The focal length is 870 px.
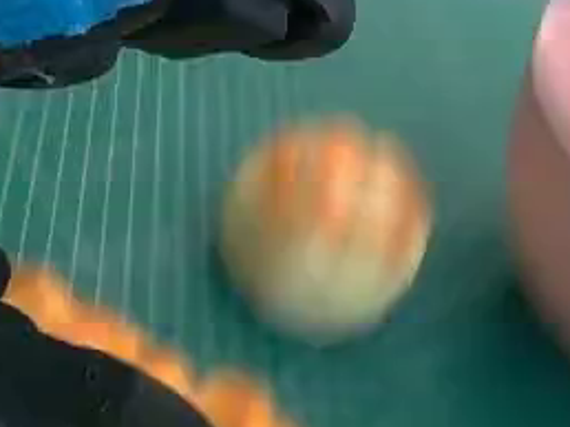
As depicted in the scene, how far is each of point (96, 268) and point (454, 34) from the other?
0.854ft

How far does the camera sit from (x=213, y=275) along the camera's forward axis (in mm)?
312

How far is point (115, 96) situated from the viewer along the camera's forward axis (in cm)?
36.7

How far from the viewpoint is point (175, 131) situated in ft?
1.19

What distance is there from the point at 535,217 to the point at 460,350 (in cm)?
6.2

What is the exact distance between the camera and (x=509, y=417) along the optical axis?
11.99 inches

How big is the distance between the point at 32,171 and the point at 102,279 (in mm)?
57

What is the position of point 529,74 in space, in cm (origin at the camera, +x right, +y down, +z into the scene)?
(7.4, -4.3, 28.1)

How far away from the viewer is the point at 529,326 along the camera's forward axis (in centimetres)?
33.9

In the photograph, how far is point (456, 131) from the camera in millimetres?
416

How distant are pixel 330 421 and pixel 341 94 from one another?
0.582 ft

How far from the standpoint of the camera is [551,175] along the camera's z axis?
26.9cm

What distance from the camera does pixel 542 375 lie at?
32.3 centimetres

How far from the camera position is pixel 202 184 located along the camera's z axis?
0.34 m

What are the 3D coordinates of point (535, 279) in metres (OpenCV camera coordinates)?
(0.083, 0.023, 0.302)

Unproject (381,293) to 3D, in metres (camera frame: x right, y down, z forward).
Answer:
(0.031, 0.027, 0.293)
